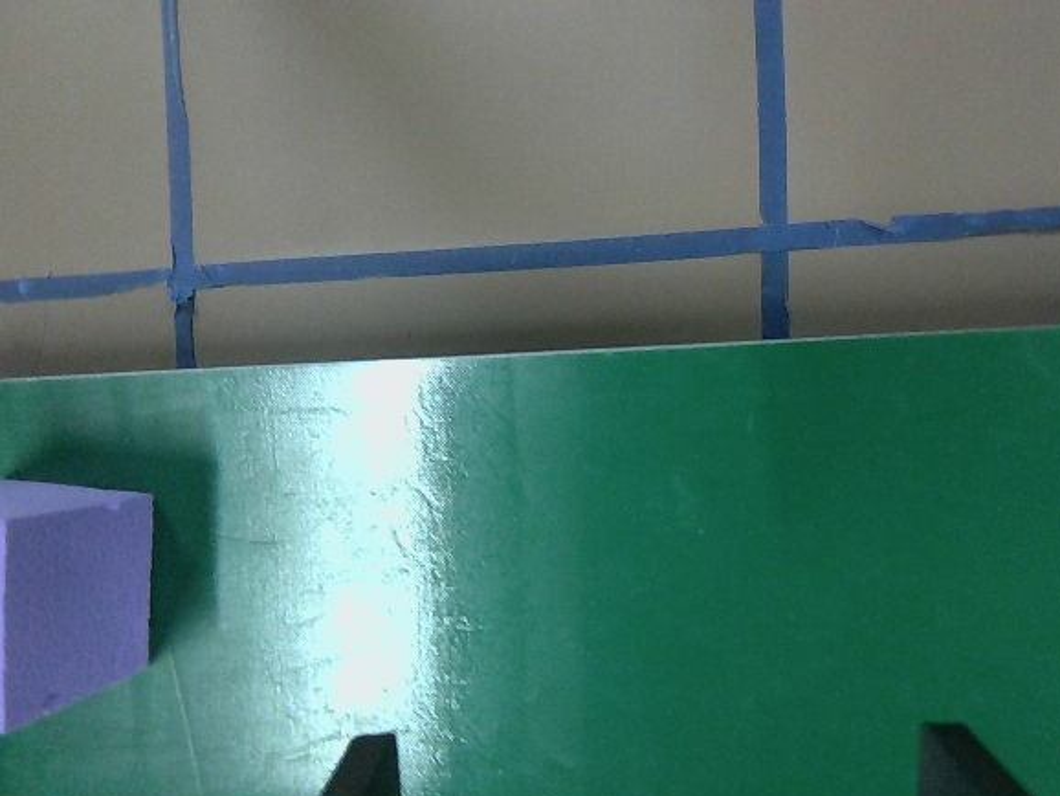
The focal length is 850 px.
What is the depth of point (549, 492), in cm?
26.8
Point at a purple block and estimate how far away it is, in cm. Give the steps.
Position in the image: (76, 545)
Endpoints: (76, 486), (76, 701)
Span in pixels = 701 − 486 = 215 px
Real span ≈ 6.9 cm
Distance from the camera = focal length × real span / span in pixels = 850 × 6.9 / 215 = 27.3 cm
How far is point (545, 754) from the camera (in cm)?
27.1
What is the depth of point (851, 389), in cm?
25.1
